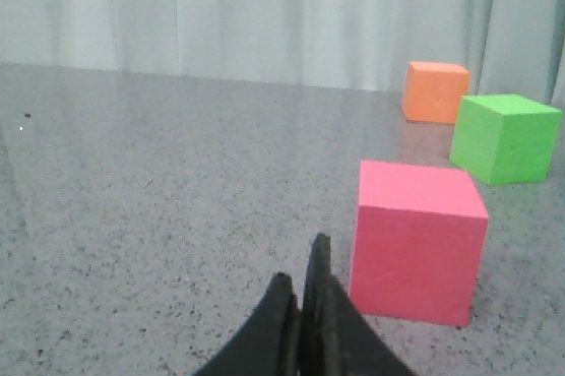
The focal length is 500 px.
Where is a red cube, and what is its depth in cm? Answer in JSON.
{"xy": [421, 229], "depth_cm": 23.5}
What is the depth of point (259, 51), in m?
0.73
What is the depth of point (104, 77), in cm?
70.8
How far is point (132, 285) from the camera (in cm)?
26.6
